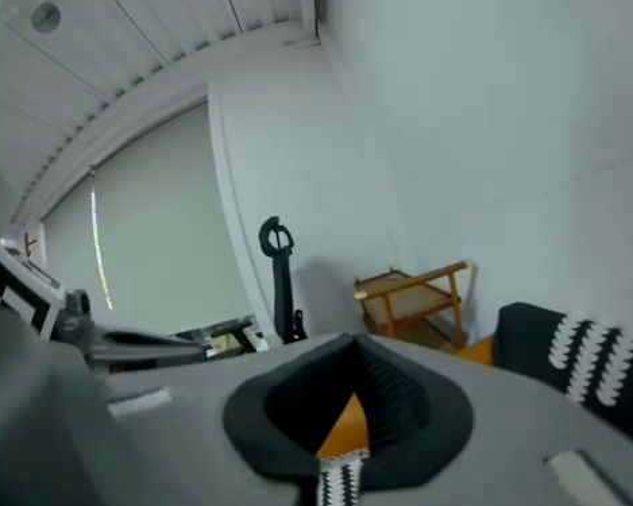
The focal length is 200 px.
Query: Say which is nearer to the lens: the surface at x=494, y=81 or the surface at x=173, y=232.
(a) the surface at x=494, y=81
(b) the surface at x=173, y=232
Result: (a)
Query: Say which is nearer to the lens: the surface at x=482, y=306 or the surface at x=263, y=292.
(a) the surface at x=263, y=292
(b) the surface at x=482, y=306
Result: (b)
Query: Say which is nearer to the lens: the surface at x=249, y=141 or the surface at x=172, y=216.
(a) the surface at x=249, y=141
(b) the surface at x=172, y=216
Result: (a)
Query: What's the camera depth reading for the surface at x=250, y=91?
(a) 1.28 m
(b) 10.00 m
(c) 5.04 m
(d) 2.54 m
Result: (a)
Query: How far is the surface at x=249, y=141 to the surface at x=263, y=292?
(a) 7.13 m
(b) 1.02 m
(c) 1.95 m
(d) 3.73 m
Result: (b)
